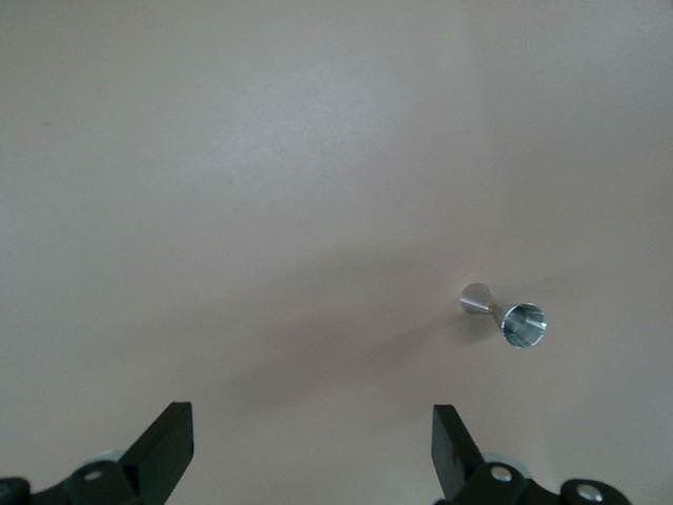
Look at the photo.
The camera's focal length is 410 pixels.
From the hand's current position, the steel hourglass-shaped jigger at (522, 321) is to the right.
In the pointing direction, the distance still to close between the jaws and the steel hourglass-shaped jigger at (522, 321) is 11 inches.
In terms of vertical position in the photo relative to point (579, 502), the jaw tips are further up.
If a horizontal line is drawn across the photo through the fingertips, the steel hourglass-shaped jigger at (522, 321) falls above it.
